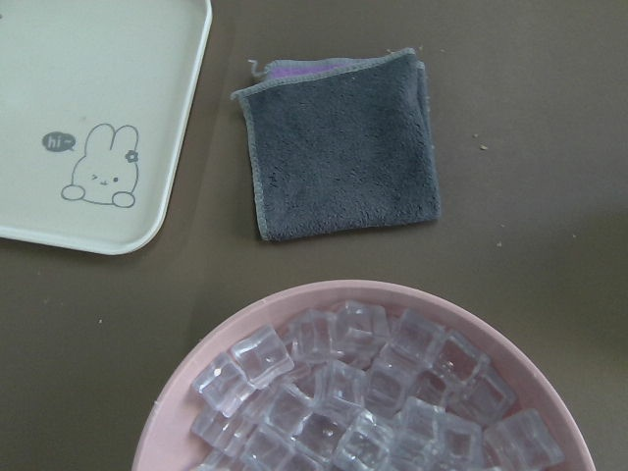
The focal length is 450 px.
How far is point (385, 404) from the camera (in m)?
0.233
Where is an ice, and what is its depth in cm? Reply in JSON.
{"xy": [260, 353], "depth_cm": 23.5}
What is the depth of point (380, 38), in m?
0.334
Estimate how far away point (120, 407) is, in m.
0.308
